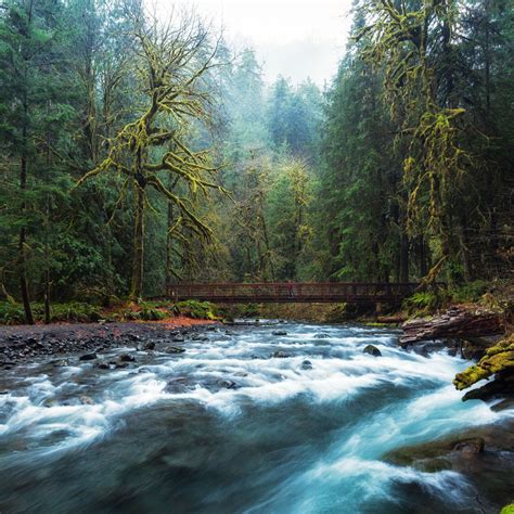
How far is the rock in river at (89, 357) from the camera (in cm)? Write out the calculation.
Edges: (79, 358), (96, 356)
True span ~ 38.3 cm
Span in pixels = sqrt((96 - 79)**2 + (358 - 356)**2) = 17 px
Focal length ~ 390 px
Distance from the camera = focal length * true span / span in pixels = 390 * 38.3 / 17 = 878.6 cm
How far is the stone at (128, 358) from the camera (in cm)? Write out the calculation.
Edges: (119, 358), (135, 358)
True span ~ 35.2 cm
Span in pixels = 135 - 119 = 16 px
Distance from the camera = focal length * true span / span in pixels = 390 * 35.2 / 16 = 858.0 cm
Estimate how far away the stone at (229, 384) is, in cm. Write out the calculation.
Edges: (218, 384), (236, 384)
True span ~ 31.7 cm
Span in pixels = 236 - 218 = 18 px
Distance from the camera = focal length * true span / span in pixels = 390 * 31.7 / 18 = 686.8 cm
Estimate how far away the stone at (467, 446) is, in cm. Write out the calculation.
Edges: (453, 446), (484, 446)
True span ~ 32.5 cm
Span in pixels = 484 - 453 = 31 px
Distance from the camera = focal length * true span / span in pixels = 390 * 32.5 / 31 = 408.9 cm
